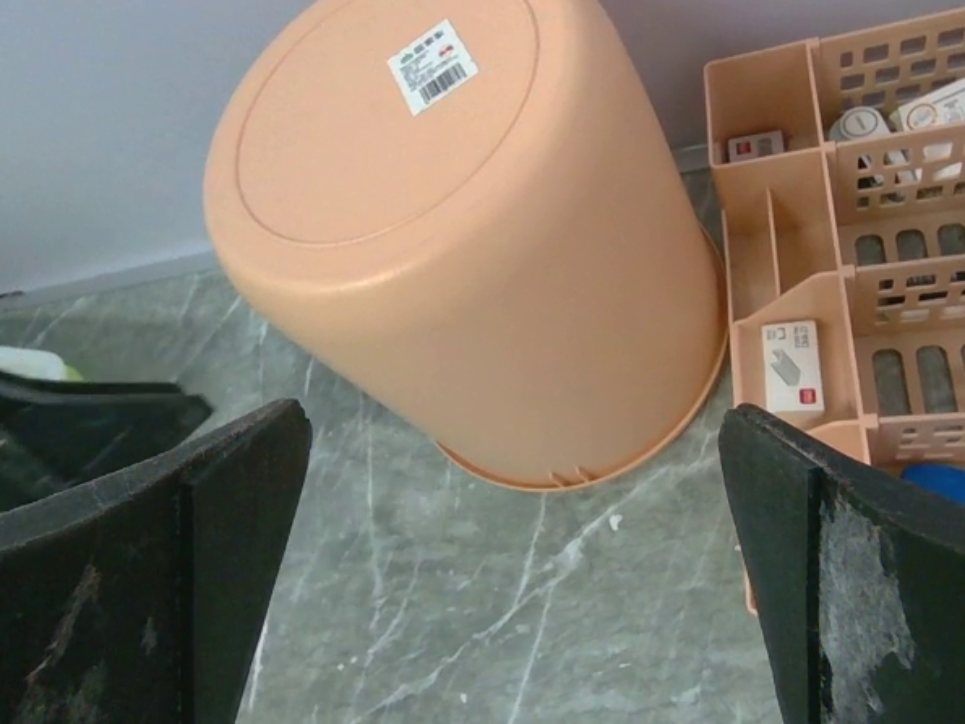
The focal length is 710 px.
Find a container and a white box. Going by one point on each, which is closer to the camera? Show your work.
Container: pixel (458, 236), depth ~ 25.6 cm
White box: pixel (787, 338), depth ~ 40.3 cm
Compare the depths: 25.6 < 40.3
Closer to the camera: container
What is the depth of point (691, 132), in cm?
53.4
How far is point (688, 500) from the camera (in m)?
0.428
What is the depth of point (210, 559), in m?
0.102
